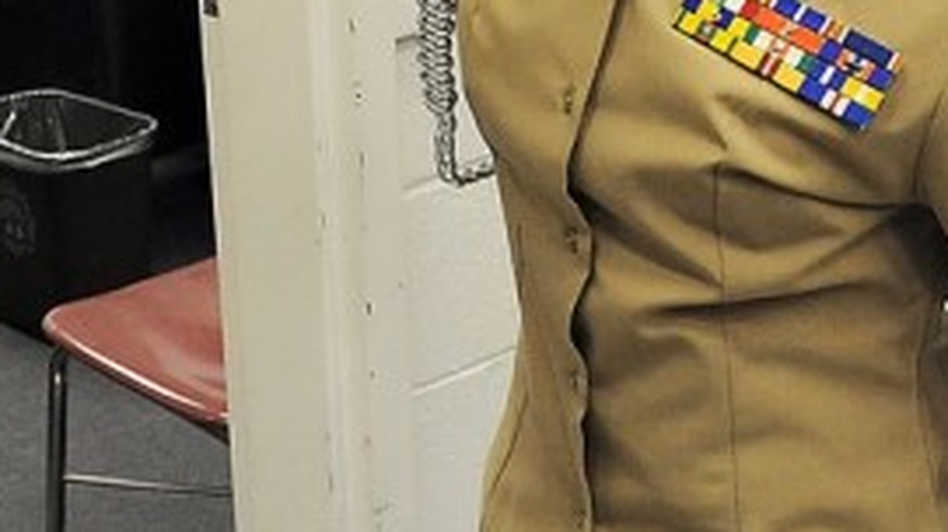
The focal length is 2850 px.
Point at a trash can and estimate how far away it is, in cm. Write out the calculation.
Pixel: (54, 197)
Opposite edges: (40, 330), (47, 92)
Apparent span = √((47 - 40)² + (330 - 92)²) = 238 px
Actual span ≈ 29.1 cm
Depth = focal length · actual span / apparent span = 2850 · 29.1 / 238 = 348.5 cm
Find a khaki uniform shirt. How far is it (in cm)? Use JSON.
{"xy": [781, 229], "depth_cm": 168.7}
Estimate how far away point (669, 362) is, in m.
1.723
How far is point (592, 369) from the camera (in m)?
1.760
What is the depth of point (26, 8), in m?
3.977
